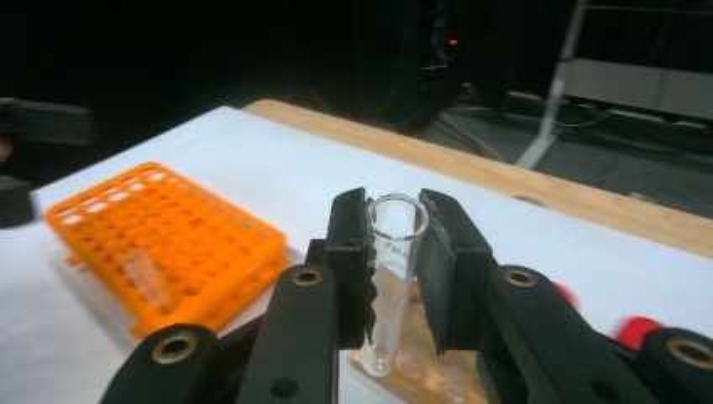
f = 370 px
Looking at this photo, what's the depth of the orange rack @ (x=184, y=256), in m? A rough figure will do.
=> 0.31 m.
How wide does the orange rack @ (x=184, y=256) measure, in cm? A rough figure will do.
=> Around 12 cm, I'd say.
